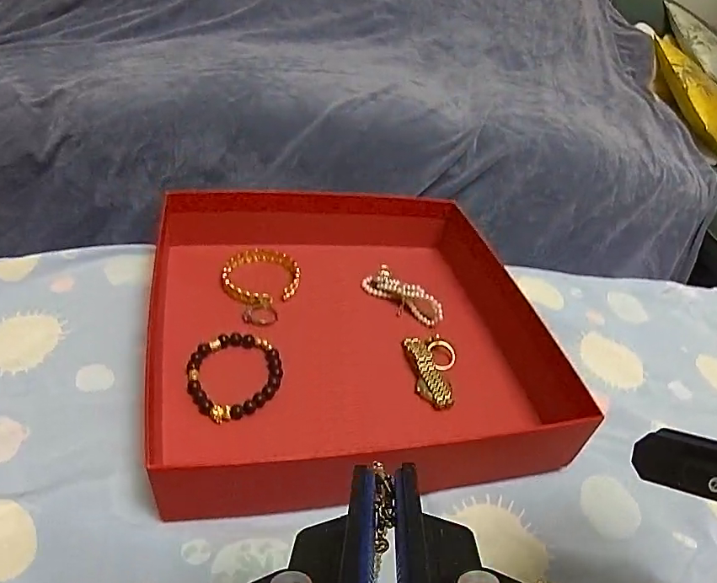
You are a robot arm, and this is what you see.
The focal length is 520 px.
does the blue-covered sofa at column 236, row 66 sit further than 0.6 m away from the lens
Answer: yep
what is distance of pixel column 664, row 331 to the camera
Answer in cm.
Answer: 45.7
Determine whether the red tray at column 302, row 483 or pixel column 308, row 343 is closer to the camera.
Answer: red tray at column 302, row 483
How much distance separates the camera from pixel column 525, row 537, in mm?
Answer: 252
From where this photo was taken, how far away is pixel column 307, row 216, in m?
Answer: 0.415
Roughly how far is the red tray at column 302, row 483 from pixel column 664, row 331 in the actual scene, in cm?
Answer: 40.7
